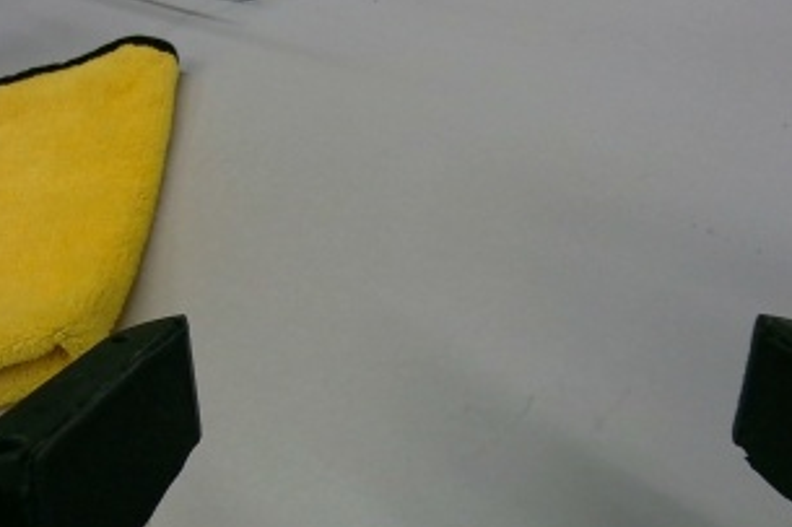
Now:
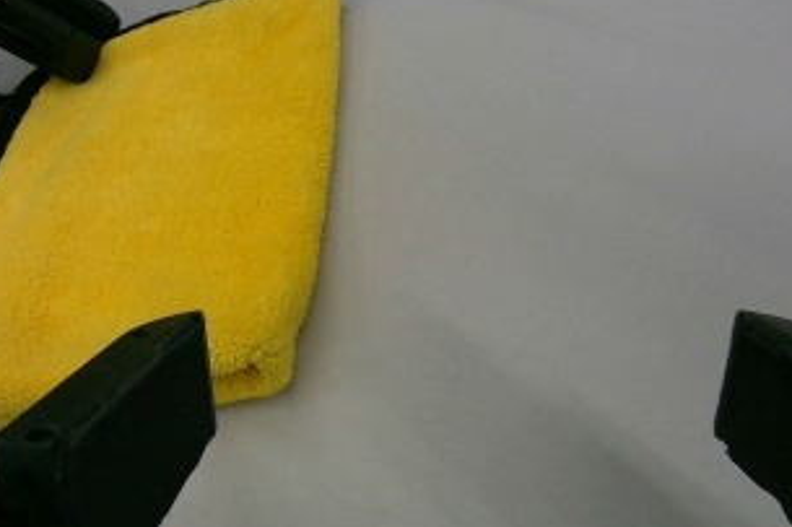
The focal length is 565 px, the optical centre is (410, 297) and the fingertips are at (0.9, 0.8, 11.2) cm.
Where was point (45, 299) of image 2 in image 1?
out of view
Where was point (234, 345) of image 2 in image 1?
[39, 330]
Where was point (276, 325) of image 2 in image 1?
[79, 314]
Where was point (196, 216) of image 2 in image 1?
[31, 244]
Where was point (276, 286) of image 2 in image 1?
[84, 286]
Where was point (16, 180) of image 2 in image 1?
out of view
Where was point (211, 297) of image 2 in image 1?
[32, 302]
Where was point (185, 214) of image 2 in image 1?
[23, 244]
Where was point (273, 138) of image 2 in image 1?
[105, 178]
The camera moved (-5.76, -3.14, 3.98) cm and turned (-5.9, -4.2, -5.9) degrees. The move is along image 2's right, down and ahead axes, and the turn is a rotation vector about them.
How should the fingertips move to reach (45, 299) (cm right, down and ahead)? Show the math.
Same point in image 1: out of view, so can't triangulate
Estimated depth: about 17.2 cm
Right of the camera = (x - centre x) * depth / focal length = (45 - 410) * 17.2 / 565 = -11.1 cm
Down from the camera = (y - centre y) * depth / focal length = (299 - 297) * 17.2 / 565 = 0.1 cm
Offset = (right, down, depth) - fingertips = (-11.1, 0.1, 17.2) - (0.9, 0.8, 11.2) = (-12.0, -0.7, 6.0) cm
Between the fingers? no
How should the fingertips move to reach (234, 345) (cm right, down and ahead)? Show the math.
Same point in image 1: (39, 330)
Lens distortion: small
With the camera's turn undone = (39, 330) rotated by (5.9, 4.2, 5.9) degrees = (96, 237)
Disparity in x = 96 - 234 = -138 px
Pixels from centre = 96 - 410 = -314 px
Depth = (focal length * move right - pixels from centre * move ahead) / disparity = (565 * (-5.76) - (-314) * 3.98) / (-138) = (-3254.4 - (-1249.72)) / (-138) = -2004.68 / (-138) = 14.5 cm
Right of the camera = (x - centre x) * depth / focal length = (234 - 410) * 14.5 / 565 = -4.5 cm
Down from the camera = (y - centre y) * depth / focal length = (345 - 297) * 14.5 / 565 = 1.2 cm
Offset = (right, down, depth) - fingertips = (-4.5, 1.2, 14.5) - (0.9, 0.8, 11.2) = (-5.4, 0.4, 3.3) cm
Between the fingers? no
